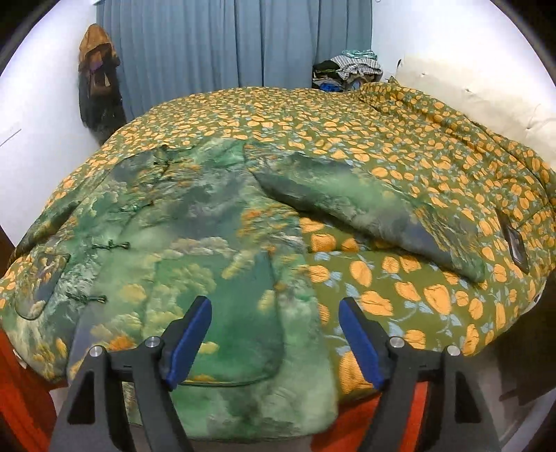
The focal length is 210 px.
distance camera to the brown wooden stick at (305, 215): Not found
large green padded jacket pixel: (195, 250)
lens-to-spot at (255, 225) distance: 281 millimetres
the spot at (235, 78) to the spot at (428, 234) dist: 2405 millimetres
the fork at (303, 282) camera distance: Not in frame
